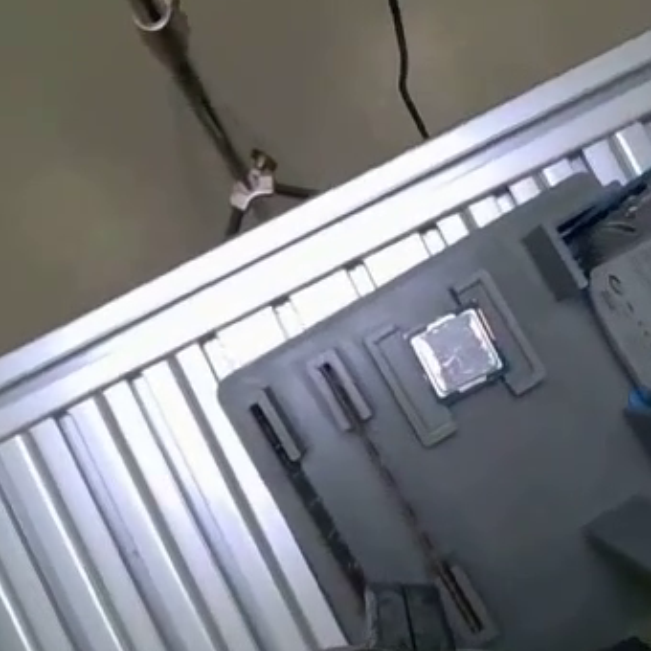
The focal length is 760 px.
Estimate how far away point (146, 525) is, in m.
0.36
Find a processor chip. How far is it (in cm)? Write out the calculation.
Pixel: (454, 347)
Edges: (440, 318), (474, 386)
Size in pixels = √((474 − 440)² + (386 − 318)²) = 76 px
Physical size ≈ 3.4 cm
Depth = focal length × physical size ÷ size in pixels = 760 × 3.4 ÷ 76 = 34.0 cm
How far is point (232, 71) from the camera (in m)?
1.15
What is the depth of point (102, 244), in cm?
113.7
